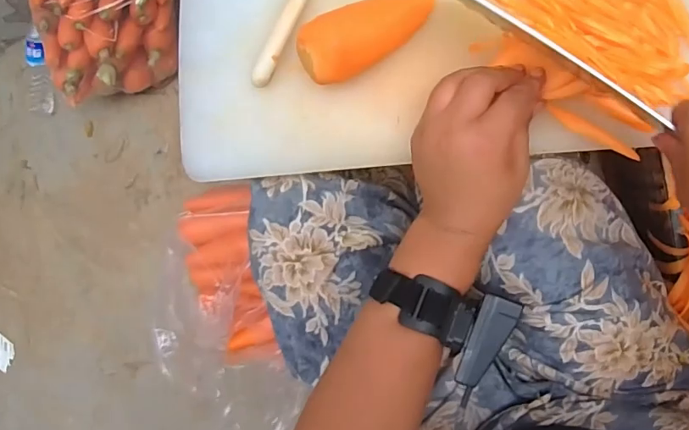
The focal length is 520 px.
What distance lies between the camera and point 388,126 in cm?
39.1

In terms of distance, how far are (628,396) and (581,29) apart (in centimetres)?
30.9

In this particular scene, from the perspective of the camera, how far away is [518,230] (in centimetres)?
37.7

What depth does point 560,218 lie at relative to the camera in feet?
1.231

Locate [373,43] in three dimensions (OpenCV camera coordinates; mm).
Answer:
(17, -121, 359)

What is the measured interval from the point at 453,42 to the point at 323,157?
0.134m

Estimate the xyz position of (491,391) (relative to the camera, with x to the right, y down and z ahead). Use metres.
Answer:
(0.122, 0.157, 0.426)

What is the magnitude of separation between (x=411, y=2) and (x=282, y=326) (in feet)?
0.926

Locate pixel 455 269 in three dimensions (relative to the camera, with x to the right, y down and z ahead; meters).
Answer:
(0.074, 0.036, 0.342)

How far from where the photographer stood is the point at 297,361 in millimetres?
446

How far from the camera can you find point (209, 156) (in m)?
0.423

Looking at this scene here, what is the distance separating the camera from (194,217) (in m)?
0.691

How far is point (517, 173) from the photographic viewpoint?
339mm

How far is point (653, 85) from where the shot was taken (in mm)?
341

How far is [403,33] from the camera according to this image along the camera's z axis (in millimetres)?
370
